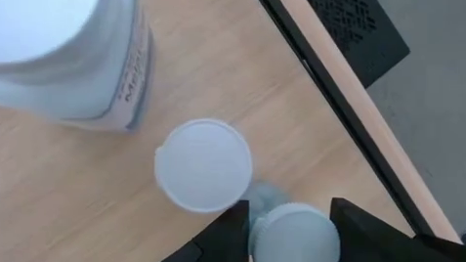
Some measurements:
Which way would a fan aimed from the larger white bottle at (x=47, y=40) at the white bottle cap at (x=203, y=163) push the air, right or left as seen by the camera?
right
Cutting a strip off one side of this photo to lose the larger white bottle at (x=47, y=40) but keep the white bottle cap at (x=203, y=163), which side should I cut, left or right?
left
